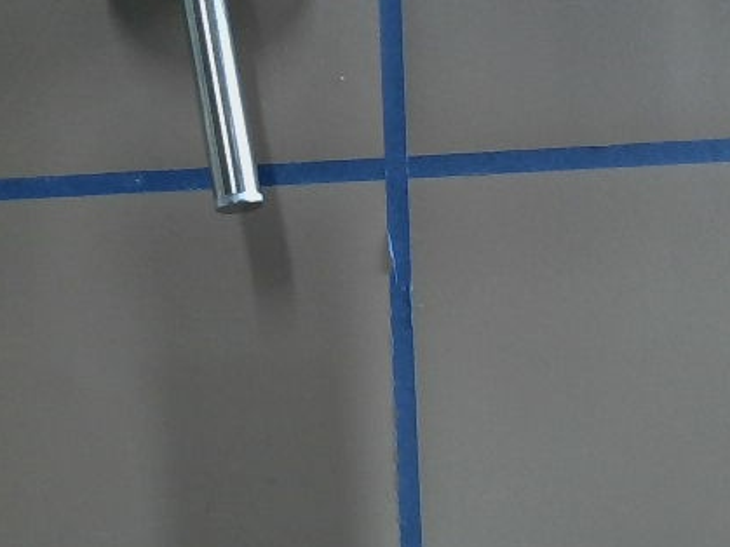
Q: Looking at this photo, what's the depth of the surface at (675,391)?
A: 34.6 cm.
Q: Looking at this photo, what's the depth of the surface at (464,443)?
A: 35.7 cm.
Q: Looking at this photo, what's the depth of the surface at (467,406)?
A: 35.6 cm.
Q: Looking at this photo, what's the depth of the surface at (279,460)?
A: 36.6 cm.
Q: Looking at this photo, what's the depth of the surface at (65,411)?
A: 37.8 cm.
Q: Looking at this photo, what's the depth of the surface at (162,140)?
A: 37.0 cm.
